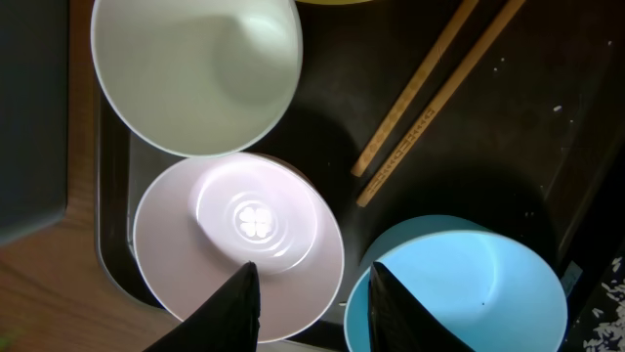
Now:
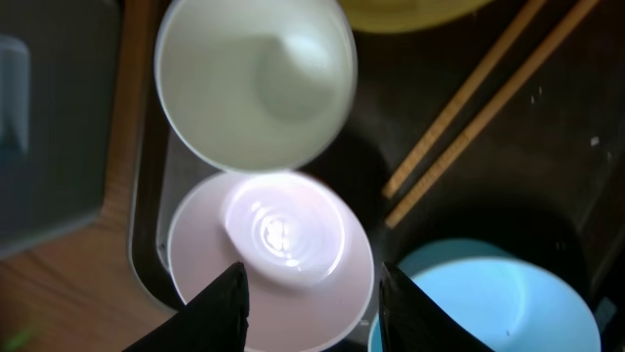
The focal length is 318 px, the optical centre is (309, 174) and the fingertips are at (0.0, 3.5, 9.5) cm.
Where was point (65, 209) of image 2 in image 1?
[24, 210]
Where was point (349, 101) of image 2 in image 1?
[295, 74]
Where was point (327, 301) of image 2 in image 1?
[304, 285]
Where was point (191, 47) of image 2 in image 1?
[131, 28]
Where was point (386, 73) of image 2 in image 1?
[346, 48]
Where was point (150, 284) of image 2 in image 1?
[123, 280]
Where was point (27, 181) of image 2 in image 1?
out of view
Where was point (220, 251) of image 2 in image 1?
[192, 243]
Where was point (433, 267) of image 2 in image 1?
[406, 243]
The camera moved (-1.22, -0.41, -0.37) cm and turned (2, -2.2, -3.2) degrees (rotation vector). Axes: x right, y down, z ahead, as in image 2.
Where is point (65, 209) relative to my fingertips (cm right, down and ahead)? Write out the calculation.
In image 1: (24, 210)
Lens distortion: small
With the camera's turn undone = (24, 210) rotated by (-2, 2.2, 3.2) degrees = (43, 205)
Parallax in x = 43 - 65 = -22 px
Pixels from centre = 43 - 309 = -266 px
Depth = (focal length * move right - pixels from centre * move ahead) / parallax = (318 * (-1.22) - (-266) * (-0.37)) / (-22) = (-387.96 - 98.42) / (-22) = -486.38 / (-22) = 22.1 cm
Right of the camera ~ -17.2 cm
Down from the camera ~ 2.5 cm
Offset = (right, down, depth) - fingertips = (-17.2, 2.5, 22.1) - (0.0, 3.5, 9.5) = (-17.2, -1.0, 12.6) cm
Between the fingers? no
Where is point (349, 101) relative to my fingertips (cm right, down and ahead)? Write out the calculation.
In image 1: (295, 74)
Lens distortion: small
With the camera's turn undone = (295, 74) rotated by (-2, 2.2, 3.2) degrees = (313, 86)
Parallax in x = 313 - 349 = -36 px
Pixels from centre = 313 - 309 = 4 px
Depth = (focal length * move right - pixels from centre * move ahead) / parallax = (318 * (-1.22) - 4 * (-0.37)) / (-36) = (-387.96 - (-1.48)) / (-36) = -386.48 / (-36) = 10.7 cm
Right of the camera = (x - centre x) * depth / focal length = (349 - 309) * 10.7 / 318 = 1.3 cm
Down from the camera = (y - centre y) * depth / focal length = (101 - 174) * 10.7 / 318 = -2.5 cm
Offset = (right, down, depth) - fingertips = (1.3, -2.5, 10.7) - (0.0, 3.5, 9.5) = (1.3, -6.0, 1.2) cm
Between the fingers? no
